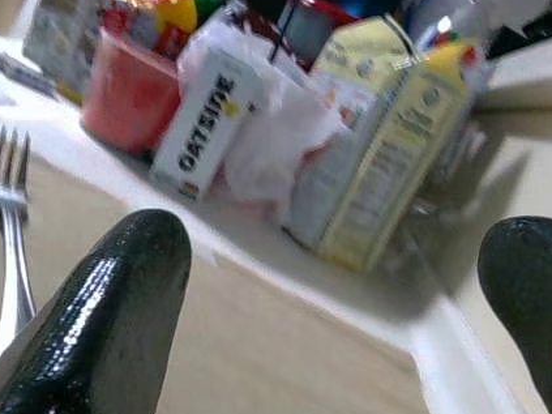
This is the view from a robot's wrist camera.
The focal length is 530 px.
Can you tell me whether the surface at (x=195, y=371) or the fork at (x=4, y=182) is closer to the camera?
The nearer one is the surface at (x=195, y=371).
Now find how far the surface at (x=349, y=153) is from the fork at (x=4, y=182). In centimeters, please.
It's about 26.0 cm.
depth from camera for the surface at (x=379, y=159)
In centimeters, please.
I'd estimate 44.2 cm.
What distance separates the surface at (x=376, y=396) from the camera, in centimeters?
The depth is 27.0 cm.
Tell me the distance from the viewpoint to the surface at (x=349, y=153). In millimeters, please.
I'd estimate 440 mm.
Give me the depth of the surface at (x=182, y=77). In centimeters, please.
I'd estimate 43.1 cm.
